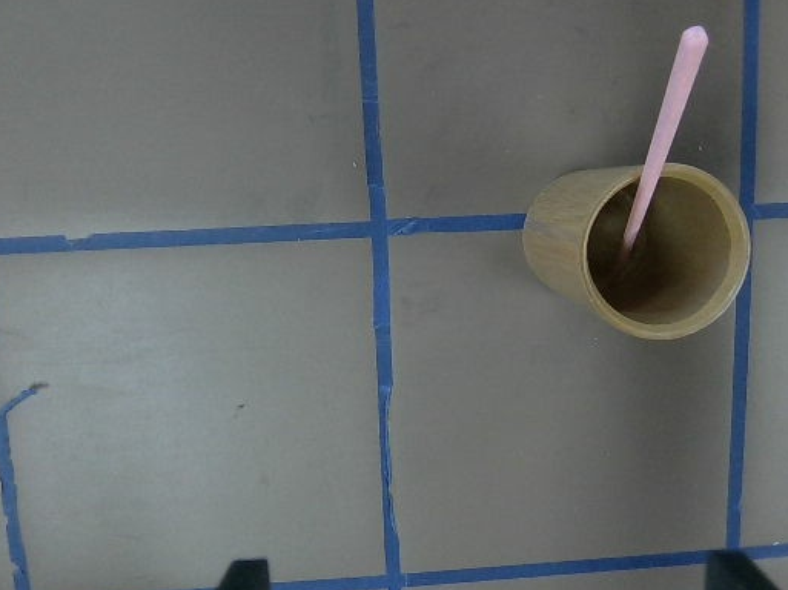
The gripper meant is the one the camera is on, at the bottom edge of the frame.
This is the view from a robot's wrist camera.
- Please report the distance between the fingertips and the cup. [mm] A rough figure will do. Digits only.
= 268
